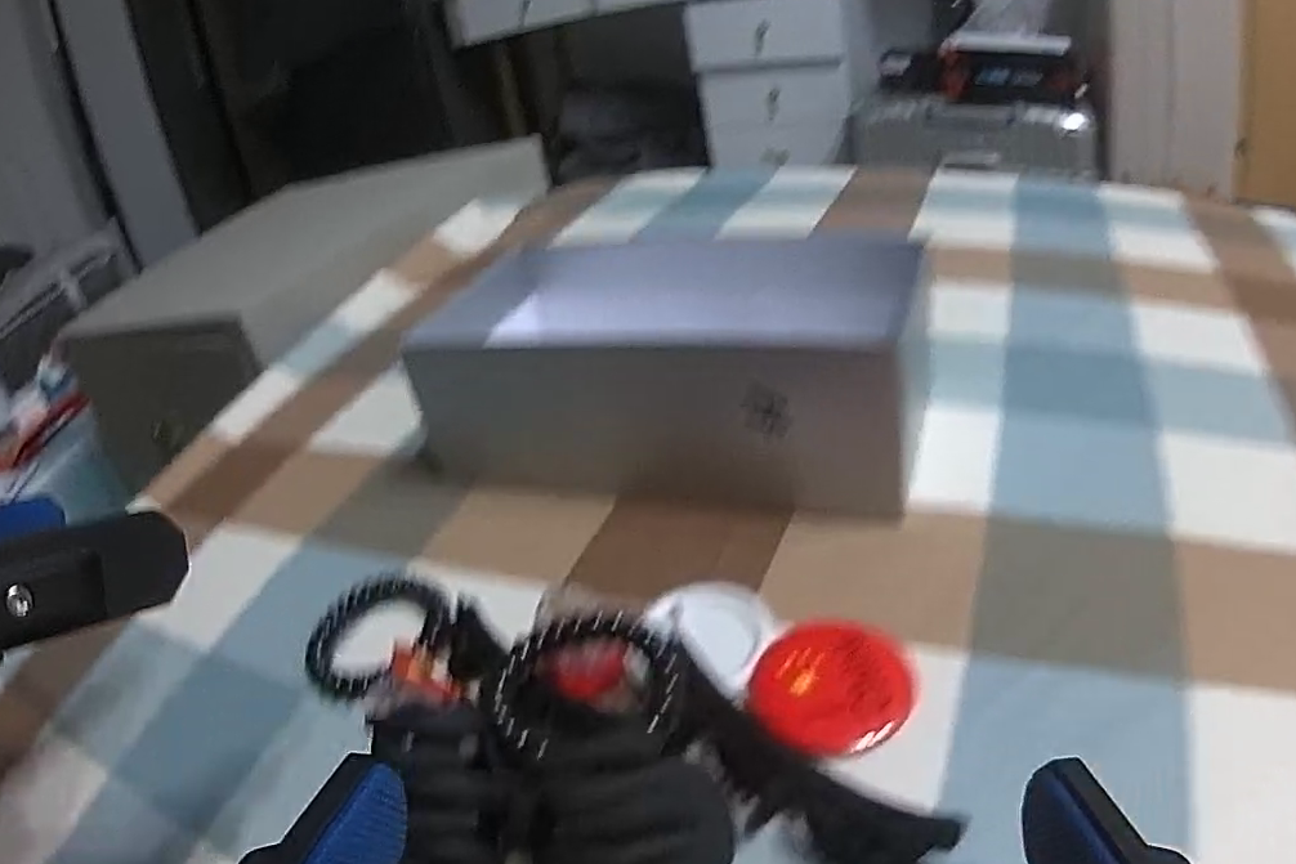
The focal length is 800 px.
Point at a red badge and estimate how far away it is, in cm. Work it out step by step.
Location: (836, 692)
Edges: (749, 689), (915, 689)
Apparent size = 915 - 749 = 166 px
Actual size ≈ 4.3 cm
Distance = focal length * actual size / apparent size = 800 * 4.3 / 166 = 20.7 cm
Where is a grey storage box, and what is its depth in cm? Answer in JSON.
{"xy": [929, 133], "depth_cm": 126.9}
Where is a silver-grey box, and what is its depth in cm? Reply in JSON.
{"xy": [707, 371], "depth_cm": 23.7}
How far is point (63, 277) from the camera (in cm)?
120.5
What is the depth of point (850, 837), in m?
0.160
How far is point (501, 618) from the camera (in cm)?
24.5
